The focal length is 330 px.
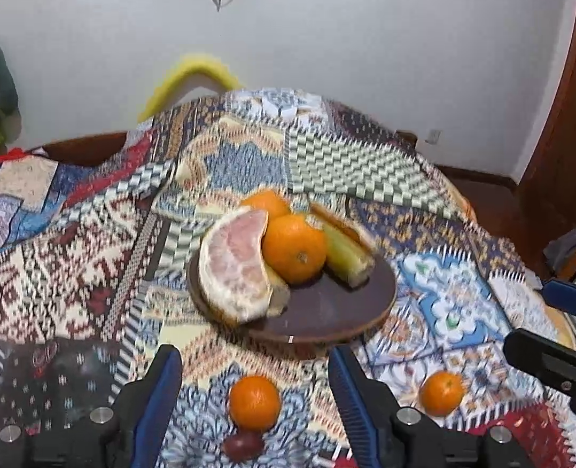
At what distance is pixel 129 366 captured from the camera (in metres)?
0.203

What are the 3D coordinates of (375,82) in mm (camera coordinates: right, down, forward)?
(435, -746, 1447)

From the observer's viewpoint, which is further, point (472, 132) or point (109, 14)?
point (472, 132)

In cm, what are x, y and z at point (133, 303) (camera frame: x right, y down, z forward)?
(-12.8, 5.6, 24.7)

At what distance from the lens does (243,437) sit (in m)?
0.170

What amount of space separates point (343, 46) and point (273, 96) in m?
0.955

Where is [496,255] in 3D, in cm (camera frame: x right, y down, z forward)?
(29.2, 2.1, 39.3)

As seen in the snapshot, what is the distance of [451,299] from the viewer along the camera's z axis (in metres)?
0.303

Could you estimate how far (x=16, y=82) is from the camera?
99.8cm

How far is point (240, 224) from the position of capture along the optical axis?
0.277 metres

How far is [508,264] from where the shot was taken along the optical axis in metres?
0.383

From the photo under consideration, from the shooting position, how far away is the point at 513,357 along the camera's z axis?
11.5 centimetres

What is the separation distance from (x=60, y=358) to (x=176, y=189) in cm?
26.5

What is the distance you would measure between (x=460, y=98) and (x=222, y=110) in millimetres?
1572

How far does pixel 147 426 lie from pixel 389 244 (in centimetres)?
35.0

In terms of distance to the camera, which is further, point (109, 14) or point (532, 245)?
point (532, 245)

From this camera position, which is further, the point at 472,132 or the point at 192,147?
the point at 472,132

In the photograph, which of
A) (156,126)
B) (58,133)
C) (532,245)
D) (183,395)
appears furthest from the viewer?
(532,245)

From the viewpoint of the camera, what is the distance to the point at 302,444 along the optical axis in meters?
0.184

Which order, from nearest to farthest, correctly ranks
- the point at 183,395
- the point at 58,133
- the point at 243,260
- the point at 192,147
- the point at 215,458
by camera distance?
the point at 215,458 < the point at 183,395 < the point at 243,260 < the point at 192,147 < the point at 58,133

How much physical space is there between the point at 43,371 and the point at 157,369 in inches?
6.99

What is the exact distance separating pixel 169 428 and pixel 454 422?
209 millimetres

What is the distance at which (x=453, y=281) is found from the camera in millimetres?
333
